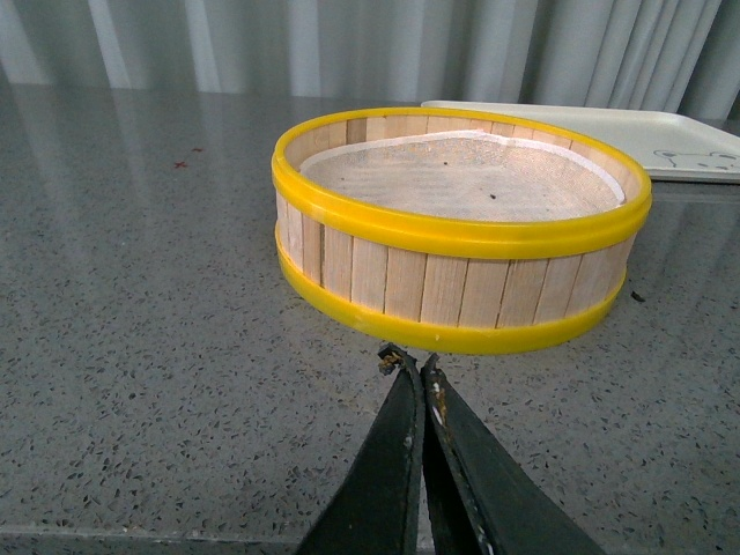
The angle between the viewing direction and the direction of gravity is 58°.
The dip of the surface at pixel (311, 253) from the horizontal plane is 89°.
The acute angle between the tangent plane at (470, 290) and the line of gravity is 1°.
